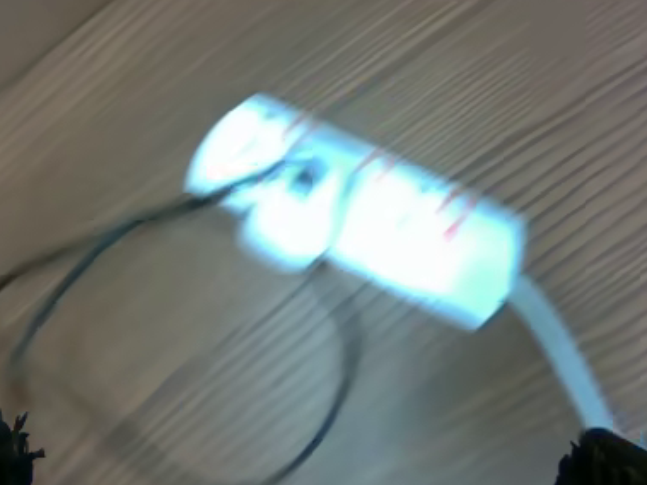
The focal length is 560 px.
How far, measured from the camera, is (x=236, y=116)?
35.1 centimetres

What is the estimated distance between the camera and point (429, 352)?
34.4 cm

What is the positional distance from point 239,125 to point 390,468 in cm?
23.4

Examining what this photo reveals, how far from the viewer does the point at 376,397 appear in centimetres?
34.7

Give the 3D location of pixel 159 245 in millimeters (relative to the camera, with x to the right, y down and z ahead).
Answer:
(-114, 2, 381)

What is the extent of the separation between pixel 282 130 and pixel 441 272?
0.131 meters

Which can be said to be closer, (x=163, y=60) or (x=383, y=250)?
(x=383, y=250)

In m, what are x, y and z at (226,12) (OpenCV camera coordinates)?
(-0.068, -0.161, 0.388)

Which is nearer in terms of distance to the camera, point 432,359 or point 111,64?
point 432,359

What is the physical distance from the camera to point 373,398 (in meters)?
0.348

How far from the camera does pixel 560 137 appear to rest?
343 millimetres

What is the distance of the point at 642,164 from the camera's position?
1.095ft

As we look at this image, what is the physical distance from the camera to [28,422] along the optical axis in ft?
1.268

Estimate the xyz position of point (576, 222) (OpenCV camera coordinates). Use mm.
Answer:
(152, -12, 337)

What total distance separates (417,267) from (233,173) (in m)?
0.126

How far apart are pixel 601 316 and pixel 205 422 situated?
25.7 cm

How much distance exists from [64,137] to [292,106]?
17.3cm

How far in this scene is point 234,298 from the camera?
1.210 ft

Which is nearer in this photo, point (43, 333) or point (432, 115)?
point (432, 115)

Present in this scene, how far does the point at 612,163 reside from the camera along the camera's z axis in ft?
1.105

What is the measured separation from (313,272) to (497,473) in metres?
0.166
